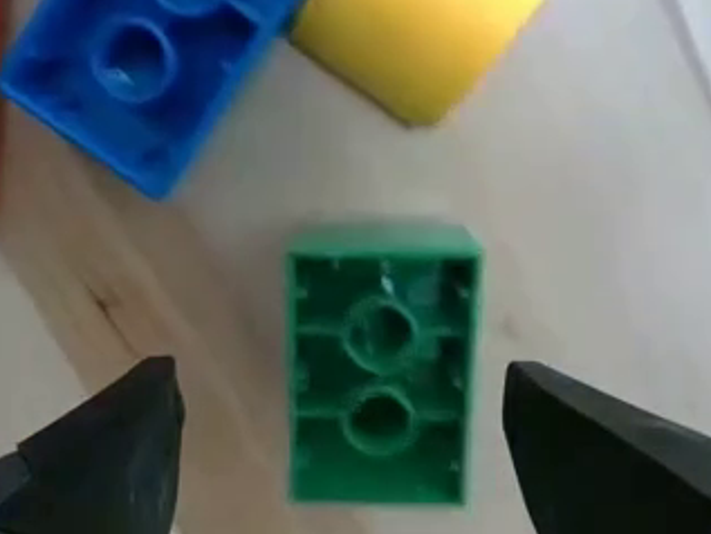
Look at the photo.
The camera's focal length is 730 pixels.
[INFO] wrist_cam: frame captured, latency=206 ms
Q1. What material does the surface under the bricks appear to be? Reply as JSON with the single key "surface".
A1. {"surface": "wood"}

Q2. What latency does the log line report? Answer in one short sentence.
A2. The reported latency is 206 ms.

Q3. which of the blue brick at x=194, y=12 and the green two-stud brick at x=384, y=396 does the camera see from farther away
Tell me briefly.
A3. It's the green two-stud brick.

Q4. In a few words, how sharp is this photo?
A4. Soft and slightly blurry

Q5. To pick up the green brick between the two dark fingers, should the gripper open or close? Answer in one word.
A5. Close

